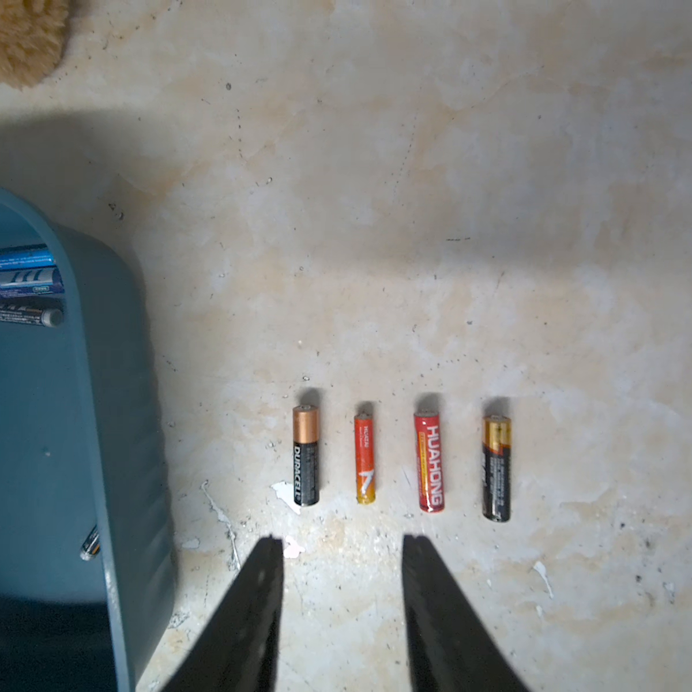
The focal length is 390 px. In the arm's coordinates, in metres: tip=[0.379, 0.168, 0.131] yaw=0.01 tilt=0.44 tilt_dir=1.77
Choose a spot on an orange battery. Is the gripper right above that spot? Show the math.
Orange battery: pixel (365, 426)
Going straight down, the gripper lands at: (352, 438)
Gap right in the image ≈ 0.007 m
Gap up in the image ≈ 0.006 m
Image right, in the arm's axes = (cos(yaw), sin(yaw)) = (cos(0.01), sin(0.01)) = (1.000, 0.010)
Image up, in the arm's axes = (-sin(yaw), cos(yaw)) = (-0.010, 1.000)
Move = gap right × image right + gap up × image up = 0.007 × (1.000, 0.010) + 0.006 × (-0.010, 1.000) = (0.007, 0.006) m
Goal = tip + move = (0.379, 0.168) + (0.007, 0.006) = (0.386, 0.174) m
Distance to move = √(0.007² + 0.006²) = 0.009 m
Lined up (within 0.02 m)? 0.009 < 0.02, so yes
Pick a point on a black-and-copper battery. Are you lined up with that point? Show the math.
Black-and-copper battery: pixel (304, 412)
Going straight down, the gripper lands at: (352, 438)
Gap right in the image ≈ -0.025 m
Gap up in the image ≈ 0.013 m
Image right, in the arm's axes = (cos(yaw), sin(yaw)) = (cos(0.01), sin(0.01)) = (1.000, 0.010)
Image up, in the arm's axes = (-sin(yaw), cos(yaw)) = (-0.010, 1.000)
Move = gap right × image right + gap up × image up = -0.025 × (1.000, 0.010) + 0.013 × (-0.010, 1.000) = (-0.025, 0.013) m
Goal = tip + move = (0.379, 0.168) + (-0.025, 0.013) = (0.354, 0.181) m
Distance to move = √((-0.025)² + 0.013²) = 0.028 m
Lined up (within 0.02 m)? 0.028 ≥ 0.02, so no
